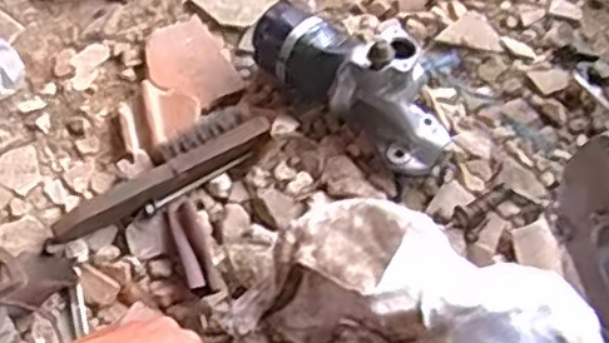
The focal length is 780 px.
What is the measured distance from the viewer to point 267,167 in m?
0.811

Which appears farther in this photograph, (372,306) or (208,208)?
(208,208)

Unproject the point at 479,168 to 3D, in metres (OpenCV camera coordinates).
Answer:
(0.186, -0.003, 0.839)

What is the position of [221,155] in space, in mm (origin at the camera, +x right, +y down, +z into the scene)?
(-84, -16, 787)

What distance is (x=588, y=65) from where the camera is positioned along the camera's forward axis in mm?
905

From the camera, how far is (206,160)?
0.779 meters

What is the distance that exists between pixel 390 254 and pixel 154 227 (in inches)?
9.19

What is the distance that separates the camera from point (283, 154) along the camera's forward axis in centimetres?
82.1

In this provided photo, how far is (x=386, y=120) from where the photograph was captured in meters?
0.805

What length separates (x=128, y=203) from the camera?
0.750m

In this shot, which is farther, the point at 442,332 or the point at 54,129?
the point at 54,129

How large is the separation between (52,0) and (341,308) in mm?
483

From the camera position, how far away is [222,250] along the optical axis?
74.8 centimetres

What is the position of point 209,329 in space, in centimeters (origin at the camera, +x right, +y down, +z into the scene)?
(-8.8, 14.8, 72.6)

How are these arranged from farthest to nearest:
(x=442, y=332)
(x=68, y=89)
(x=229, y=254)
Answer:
(x=68, y=89), (x=229, y=254), (x=442, y=332)

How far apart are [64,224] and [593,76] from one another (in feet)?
1.962

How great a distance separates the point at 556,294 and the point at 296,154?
0.284 m

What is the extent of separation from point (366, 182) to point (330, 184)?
0.137ft

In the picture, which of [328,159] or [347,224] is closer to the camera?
[347,224]

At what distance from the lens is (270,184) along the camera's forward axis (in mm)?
795

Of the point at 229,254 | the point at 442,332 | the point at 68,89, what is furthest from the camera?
the point at 68,89

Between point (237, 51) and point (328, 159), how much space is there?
0.584 feet

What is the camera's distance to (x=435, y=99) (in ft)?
2.863
